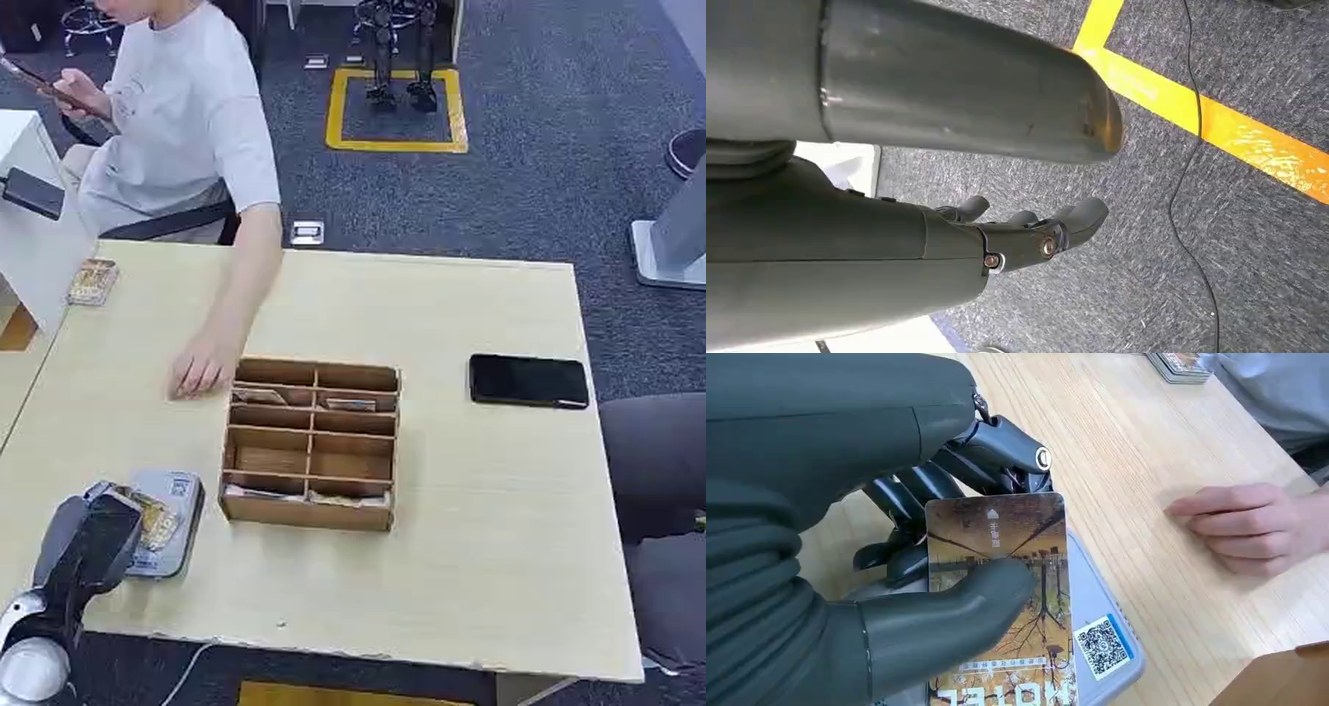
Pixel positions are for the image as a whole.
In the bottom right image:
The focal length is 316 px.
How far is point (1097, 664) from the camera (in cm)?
13.5
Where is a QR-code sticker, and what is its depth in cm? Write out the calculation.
Pixel: (1106, 648)
Edges: (1091, 623), (1114, 669)
Apparent span = sqrt((1114 - 1091)^2 + (669 - 623)^2) = 51 px
Physical span ≈ 2.1 cm
Distance from the camera = focal length * physical span / apparent span = 316 * 2.1 / 51 = 13.0 cm
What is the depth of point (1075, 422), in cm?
27.1
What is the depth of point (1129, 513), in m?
0.235
